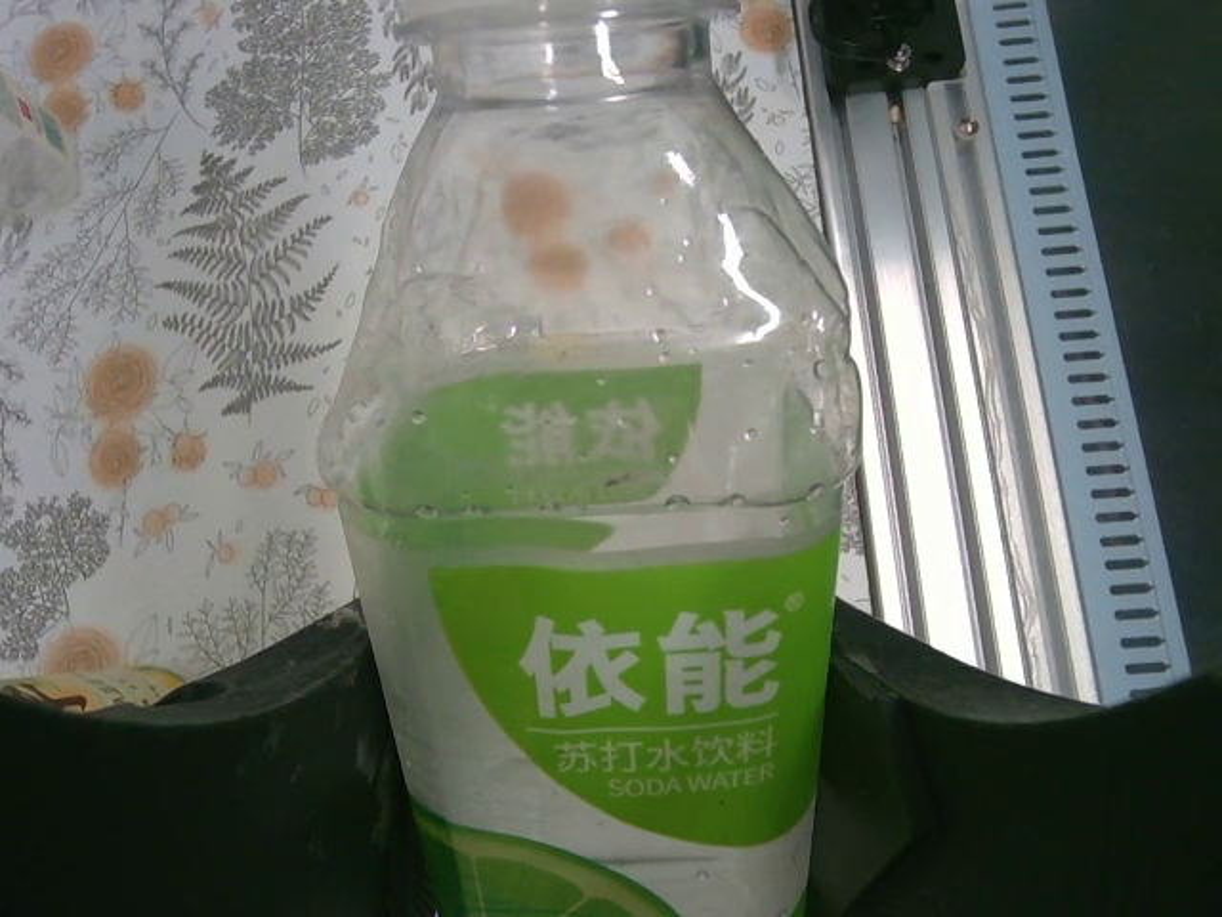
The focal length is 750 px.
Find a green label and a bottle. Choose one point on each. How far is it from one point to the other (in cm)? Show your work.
Green label: pixel (659, 688), depth: about 7.2 cm
Bottle: pixel (587, 453), depth: about 6.7 cm
Gap in the image plane: about 2.4 cm
Depth gap = 7.2 - 6.7 = 0.5 cm
Distance = sqrt(gap in the image plane^2 + depth gap^2) = sqrt(2.4^2 + 0.5^2) = 2.5 cm
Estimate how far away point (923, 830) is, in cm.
6.5
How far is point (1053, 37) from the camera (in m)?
0.39
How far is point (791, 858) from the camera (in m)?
0.09
